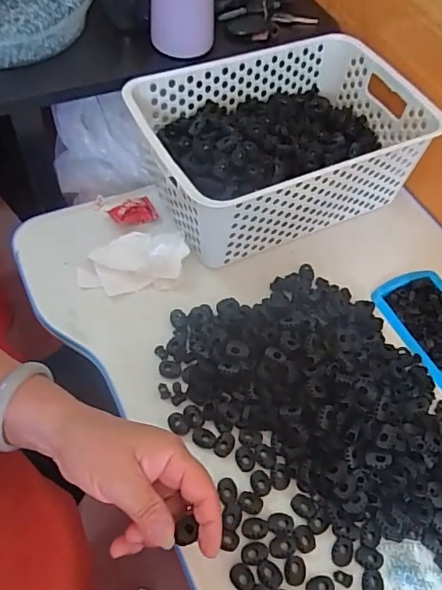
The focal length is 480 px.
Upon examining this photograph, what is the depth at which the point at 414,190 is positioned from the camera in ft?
2.076

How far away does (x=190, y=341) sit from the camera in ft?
1.577

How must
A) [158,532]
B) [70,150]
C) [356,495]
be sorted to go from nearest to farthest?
1. [158,532]
2. [356,495]
3. [70,150]

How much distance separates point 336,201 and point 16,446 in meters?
0.409

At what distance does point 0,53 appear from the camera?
0.574m

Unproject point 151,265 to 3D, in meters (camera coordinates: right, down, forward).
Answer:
(-0.075, -0.026, 0.523)

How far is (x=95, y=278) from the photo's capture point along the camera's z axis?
0.537 meters

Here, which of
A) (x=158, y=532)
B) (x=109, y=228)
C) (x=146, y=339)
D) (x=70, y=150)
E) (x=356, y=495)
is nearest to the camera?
(x=158, y=532)

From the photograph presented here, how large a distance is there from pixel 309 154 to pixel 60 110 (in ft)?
1.003

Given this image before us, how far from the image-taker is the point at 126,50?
636 mm

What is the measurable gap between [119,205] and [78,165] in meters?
0.130

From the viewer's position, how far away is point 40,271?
54.1 cm

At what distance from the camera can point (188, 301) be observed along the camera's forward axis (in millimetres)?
524

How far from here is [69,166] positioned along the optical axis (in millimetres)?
673

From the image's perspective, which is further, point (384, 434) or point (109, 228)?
point (109, 228)

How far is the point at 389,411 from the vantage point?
16.32 inches

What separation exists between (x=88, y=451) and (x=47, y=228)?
0.359 meters

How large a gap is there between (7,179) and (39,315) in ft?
2.053

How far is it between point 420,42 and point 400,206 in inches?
7.43

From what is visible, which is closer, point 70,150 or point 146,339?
point 146,339

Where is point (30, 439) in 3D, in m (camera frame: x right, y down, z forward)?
(-0.138, 0.107, 0.337)

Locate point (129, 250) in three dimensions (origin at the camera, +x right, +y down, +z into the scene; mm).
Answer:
(-101, -44, 542)

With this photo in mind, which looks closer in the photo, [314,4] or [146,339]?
[146,339]
